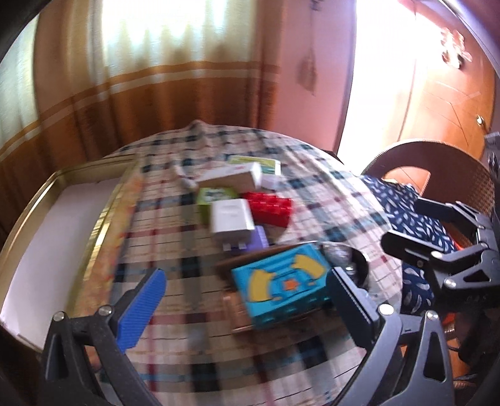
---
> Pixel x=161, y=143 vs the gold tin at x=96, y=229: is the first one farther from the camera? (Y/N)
Y
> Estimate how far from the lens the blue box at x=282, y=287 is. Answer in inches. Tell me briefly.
4.5 inches, roughly.
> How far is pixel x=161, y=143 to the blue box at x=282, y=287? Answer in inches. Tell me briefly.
Estimated: 15.6 inches.
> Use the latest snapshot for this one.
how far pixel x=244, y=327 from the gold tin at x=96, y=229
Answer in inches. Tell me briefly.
Approximately 5.9 inches.
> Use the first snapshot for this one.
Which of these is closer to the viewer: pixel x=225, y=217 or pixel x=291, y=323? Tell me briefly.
Should be pixel x=291, y=323.
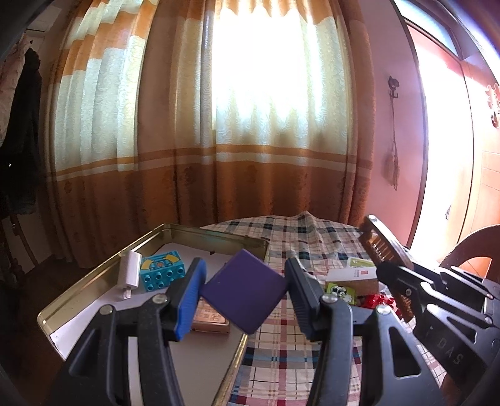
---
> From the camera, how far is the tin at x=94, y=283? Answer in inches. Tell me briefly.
About 6.9 inches from the camera.
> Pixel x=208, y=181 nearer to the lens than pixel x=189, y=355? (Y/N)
N
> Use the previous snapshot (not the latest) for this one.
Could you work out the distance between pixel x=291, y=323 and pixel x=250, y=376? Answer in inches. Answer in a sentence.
That's roughly 2.2 inches.
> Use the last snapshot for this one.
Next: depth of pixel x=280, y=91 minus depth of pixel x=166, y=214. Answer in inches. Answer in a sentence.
I'd say -5.5 inches.
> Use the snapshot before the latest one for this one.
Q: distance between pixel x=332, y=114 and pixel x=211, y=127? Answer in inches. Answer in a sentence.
I'd say 31.6 inches.
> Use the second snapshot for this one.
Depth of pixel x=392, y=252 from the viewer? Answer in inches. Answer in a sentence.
Its depth is about 4.5 inches.
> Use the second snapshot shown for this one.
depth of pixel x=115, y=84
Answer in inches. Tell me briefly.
25.4 inches from the camera.
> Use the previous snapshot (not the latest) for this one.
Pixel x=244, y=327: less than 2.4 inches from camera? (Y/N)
N
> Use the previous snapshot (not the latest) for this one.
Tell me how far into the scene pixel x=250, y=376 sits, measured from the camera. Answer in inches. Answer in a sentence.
I'd say 3.8 inches.
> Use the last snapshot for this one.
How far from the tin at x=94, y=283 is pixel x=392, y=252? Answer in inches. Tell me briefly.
Best guess: 12.4 inches.
